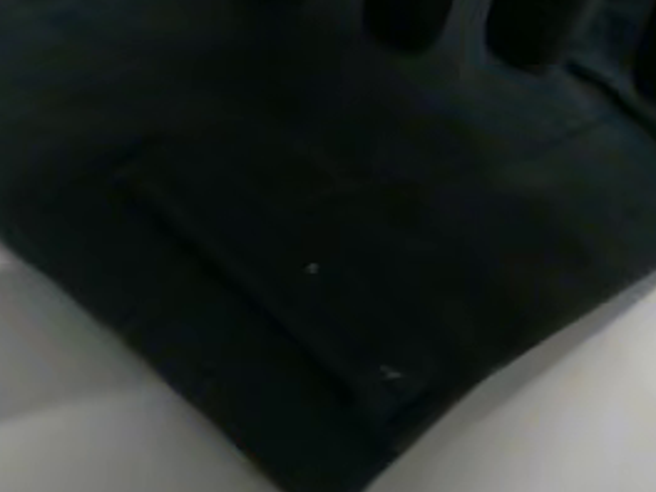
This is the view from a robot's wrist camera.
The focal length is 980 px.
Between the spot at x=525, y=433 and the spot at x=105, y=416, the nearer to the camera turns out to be the spot at x=105, y=416.
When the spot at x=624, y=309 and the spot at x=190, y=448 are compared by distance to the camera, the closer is the spot at x=190, y=448.
